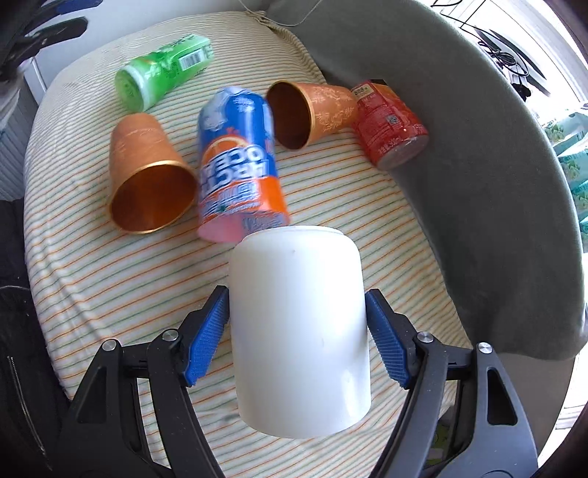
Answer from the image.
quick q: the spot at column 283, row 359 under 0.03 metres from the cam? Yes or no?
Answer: no
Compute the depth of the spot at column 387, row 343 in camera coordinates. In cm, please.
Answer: Depth: 8.0 centimetres.
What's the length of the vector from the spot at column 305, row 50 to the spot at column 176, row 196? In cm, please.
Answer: About 33.2 centimetres.
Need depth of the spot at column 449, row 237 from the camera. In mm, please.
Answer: The camera is 253 millimetres from the spot at column 449, row 237.
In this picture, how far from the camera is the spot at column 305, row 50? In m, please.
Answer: Looks like 0.296 metres.
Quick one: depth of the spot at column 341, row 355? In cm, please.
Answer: 7.9 centimetres, roughly.
